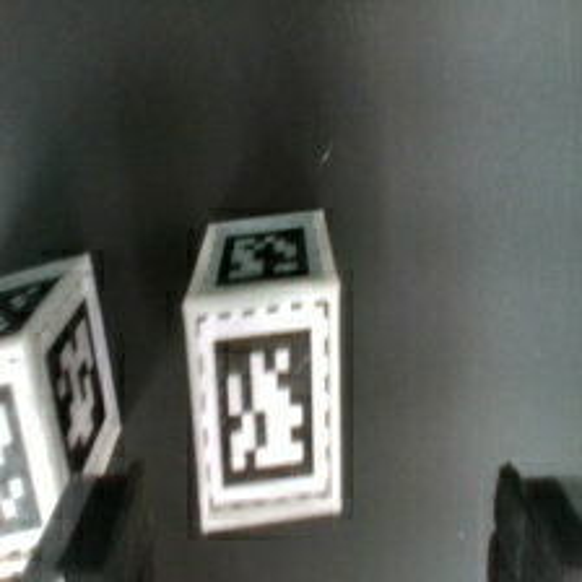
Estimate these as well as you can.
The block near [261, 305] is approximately 1.2 in in width.
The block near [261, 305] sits 3.2 in from the camera.
